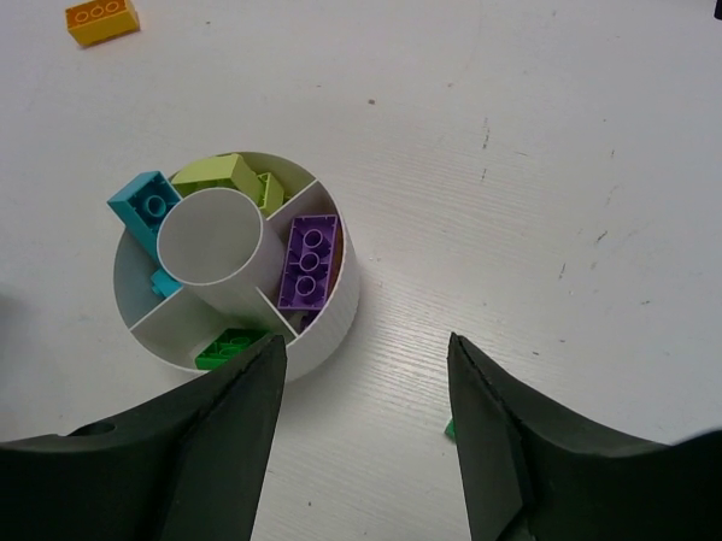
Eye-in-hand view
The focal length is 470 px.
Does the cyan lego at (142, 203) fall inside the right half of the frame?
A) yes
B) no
B)
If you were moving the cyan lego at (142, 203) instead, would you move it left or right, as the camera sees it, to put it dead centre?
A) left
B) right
B)
